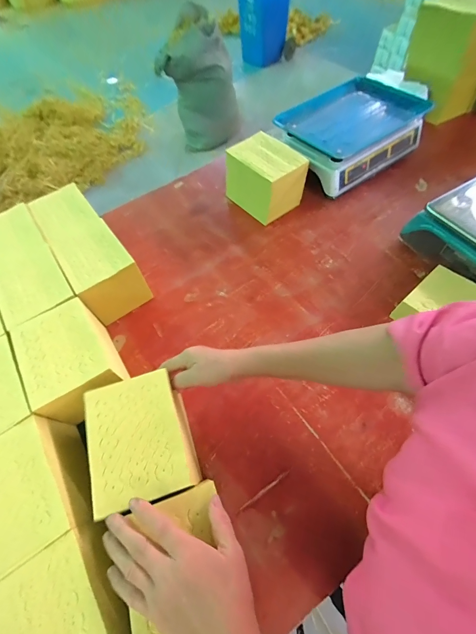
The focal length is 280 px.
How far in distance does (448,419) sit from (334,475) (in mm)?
228

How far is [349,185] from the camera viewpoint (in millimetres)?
728

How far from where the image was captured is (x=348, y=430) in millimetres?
452

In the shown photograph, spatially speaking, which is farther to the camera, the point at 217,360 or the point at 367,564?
the point at 217,360

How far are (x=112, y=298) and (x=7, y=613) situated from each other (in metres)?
0.43

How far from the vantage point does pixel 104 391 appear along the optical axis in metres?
0.39

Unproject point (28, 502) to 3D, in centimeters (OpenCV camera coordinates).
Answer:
(-25.4, 22.6, 32.2)

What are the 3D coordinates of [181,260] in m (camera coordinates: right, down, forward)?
(-0.132, -0.128, 0.666)

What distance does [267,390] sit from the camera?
0.49 meters

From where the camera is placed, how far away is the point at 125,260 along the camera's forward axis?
0.53 metres

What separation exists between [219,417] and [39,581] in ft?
0.94

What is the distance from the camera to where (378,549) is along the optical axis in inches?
9.29

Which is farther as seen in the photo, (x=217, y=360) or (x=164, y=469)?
(x=217, y=360)

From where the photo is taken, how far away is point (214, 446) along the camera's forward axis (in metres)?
0.45

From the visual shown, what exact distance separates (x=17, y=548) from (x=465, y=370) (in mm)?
507

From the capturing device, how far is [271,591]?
349 millimetres

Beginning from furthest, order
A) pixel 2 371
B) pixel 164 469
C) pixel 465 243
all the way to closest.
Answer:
1. pixel 465 243
2. pixel 2 371
3. pixel 164 469

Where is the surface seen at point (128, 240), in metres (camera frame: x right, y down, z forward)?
(-0.262, -0.178, 0.685)

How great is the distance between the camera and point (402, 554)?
0.20m

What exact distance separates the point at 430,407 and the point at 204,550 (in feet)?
0.89

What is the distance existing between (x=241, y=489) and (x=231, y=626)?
0.606 feet

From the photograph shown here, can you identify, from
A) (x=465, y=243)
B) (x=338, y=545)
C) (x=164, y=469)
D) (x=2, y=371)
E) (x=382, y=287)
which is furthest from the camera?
(x=382, y=287)

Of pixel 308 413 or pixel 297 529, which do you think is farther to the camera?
pixel 308 413
